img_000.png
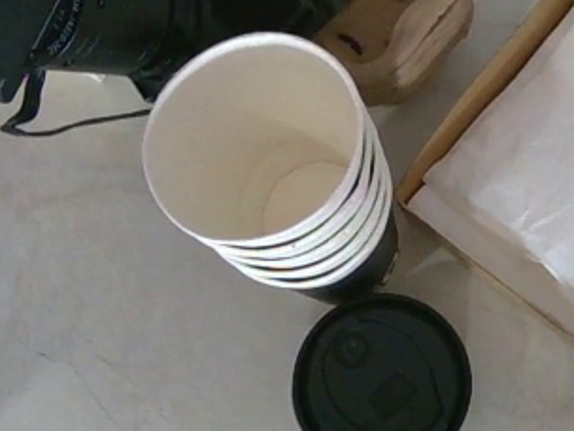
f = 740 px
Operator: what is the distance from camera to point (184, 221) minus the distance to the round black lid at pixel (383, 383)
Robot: approx. -53 millimetres
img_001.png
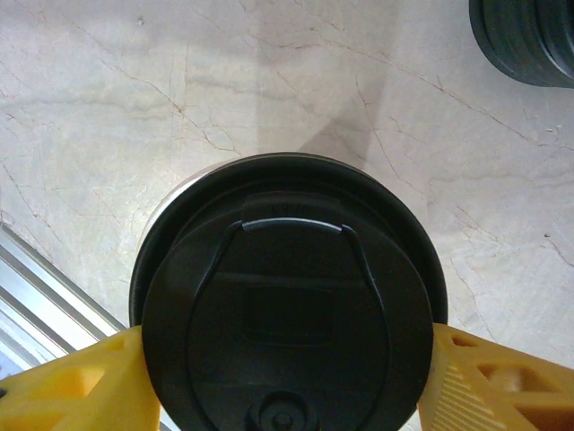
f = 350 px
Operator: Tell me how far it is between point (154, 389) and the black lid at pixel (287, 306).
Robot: approx. 39 millimetres
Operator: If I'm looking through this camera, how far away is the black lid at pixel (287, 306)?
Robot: approx. 81 millimetres
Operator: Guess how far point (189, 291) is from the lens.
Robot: approx. 81 millimetres
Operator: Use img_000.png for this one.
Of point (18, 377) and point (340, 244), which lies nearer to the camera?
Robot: point (340, 244)
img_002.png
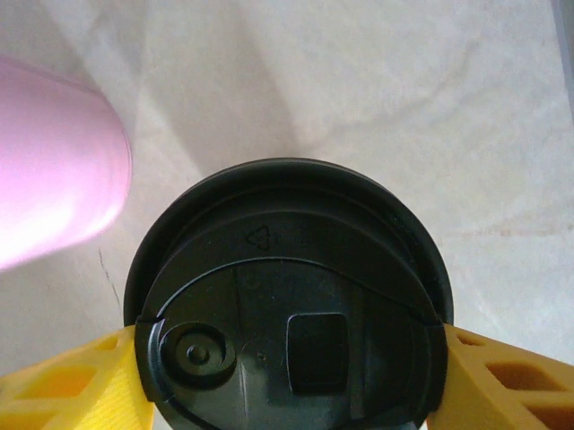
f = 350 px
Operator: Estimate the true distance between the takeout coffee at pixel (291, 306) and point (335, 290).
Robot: approx. 11 millimetres
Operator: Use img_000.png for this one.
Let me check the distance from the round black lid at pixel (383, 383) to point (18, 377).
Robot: approx. 257 millimetres
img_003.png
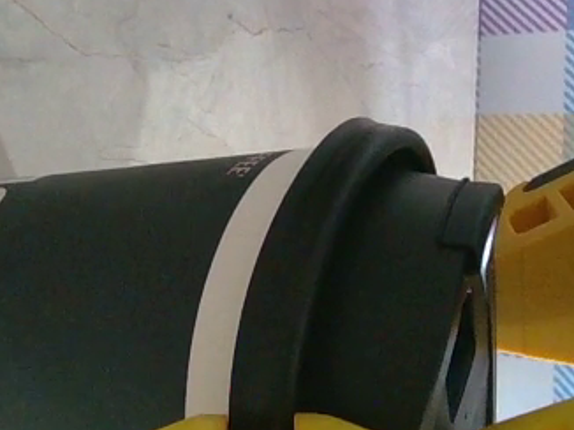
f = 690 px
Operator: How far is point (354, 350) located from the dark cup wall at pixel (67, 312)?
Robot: approx. 49 millimetres
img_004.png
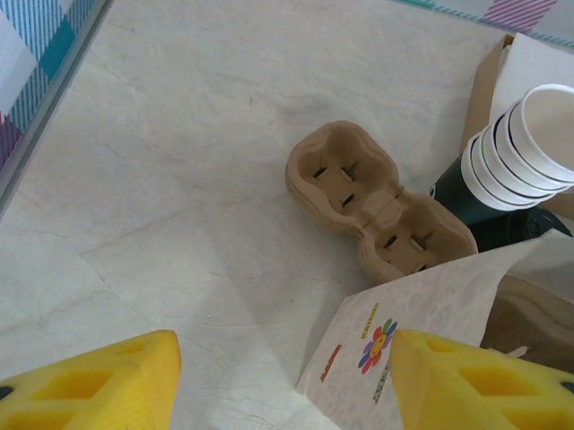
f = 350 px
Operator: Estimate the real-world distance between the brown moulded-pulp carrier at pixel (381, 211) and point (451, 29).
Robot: approx. 402 millimetres
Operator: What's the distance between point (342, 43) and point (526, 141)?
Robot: approx. 329 millimetres
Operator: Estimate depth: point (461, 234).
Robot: approx. 360 millimetres
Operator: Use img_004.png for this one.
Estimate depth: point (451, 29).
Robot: approx. 563 millimetres
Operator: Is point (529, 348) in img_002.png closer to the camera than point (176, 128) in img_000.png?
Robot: yes
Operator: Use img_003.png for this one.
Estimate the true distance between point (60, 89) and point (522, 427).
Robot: approx. 151 millimetres
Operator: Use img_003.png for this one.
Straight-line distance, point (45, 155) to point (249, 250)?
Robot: approx. 115 millimetres
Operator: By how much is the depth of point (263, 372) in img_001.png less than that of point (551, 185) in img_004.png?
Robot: 211 millimetres
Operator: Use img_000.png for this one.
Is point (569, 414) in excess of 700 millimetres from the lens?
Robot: no
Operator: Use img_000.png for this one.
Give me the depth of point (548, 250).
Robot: approx. 360 millimetres
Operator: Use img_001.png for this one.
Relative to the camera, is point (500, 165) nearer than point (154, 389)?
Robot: no
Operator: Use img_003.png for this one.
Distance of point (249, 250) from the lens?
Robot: approx. 101 millimetres
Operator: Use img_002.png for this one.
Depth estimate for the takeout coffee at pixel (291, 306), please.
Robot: approx. 81 millimetres
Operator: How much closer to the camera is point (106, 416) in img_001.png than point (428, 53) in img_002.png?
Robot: 133 millimetres
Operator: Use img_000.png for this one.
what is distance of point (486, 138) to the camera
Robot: approx. 405 millimetres
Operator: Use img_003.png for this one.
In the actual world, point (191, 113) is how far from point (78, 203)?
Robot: approx. 134 millimetres
